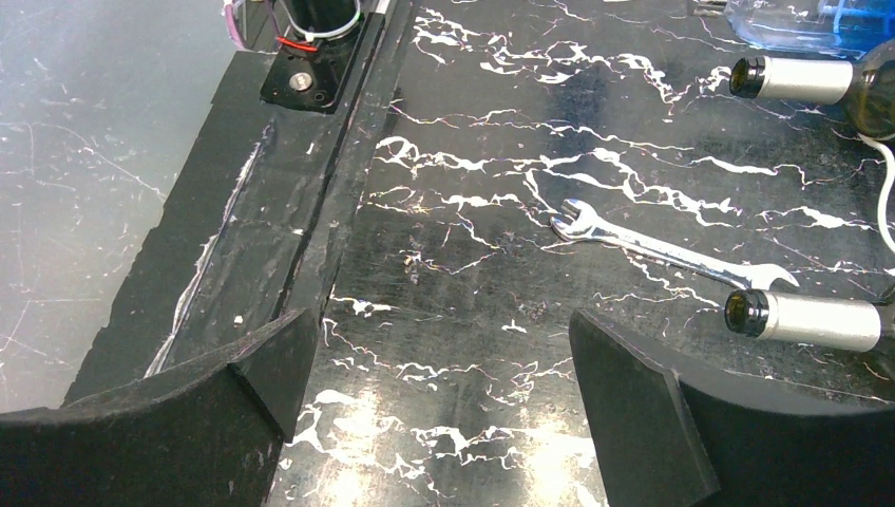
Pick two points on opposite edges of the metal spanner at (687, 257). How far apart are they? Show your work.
Actual span ~ 14.1 cm
Endpoints: (573, 220), (770, 285)
Span in pixels = sqrt((770 - 573)**2 + (285 - 220)**2) = 207 px
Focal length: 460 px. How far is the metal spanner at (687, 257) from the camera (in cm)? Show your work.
Distance from the camera = focal length * actual span / span in pixels = 460 * 14.1 / 207 = 31.3 cm
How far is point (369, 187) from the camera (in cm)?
36.2
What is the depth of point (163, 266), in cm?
34.0
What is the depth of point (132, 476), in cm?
6.2
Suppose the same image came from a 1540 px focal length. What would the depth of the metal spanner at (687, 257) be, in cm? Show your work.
Distance from the camera = focal length * actual span / span in pixels = 1540 * 14.1 / 207 = 104.9 cm
